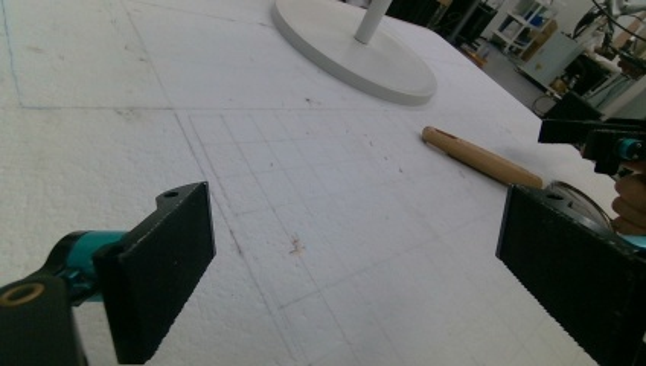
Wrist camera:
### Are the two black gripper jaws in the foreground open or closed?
The gripper jaws are open, with a gap between them.

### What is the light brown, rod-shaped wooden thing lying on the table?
It is a wooden handle.

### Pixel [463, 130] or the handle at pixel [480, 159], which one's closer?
The handle at pixel [480, 159]

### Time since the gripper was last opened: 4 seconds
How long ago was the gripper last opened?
The gripper was last opened 4 seconds ago.

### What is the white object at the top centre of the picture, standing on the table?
a round base with a pole

